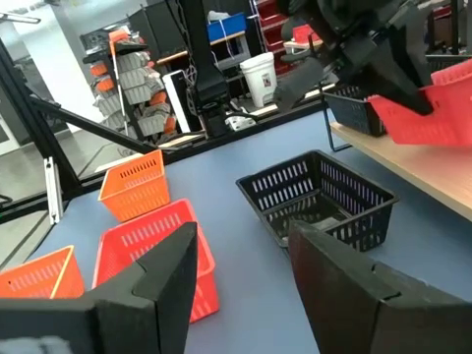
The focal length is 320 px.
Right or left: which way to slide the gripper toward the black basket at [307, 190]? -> right
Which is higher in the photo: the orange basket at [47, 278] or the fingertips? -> the fingertips
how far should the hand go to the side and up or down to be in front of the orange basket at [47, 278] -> left by 20.9 cm; down by 19.2 cm
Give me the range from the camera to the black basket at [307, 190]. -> 41.2 cm
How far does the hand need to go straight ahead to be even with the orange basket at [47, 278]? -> 22.1 cm
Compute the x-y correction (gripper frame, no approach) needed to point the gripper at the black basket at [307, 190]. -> right by 11.3 cm; down by 10.3 cm
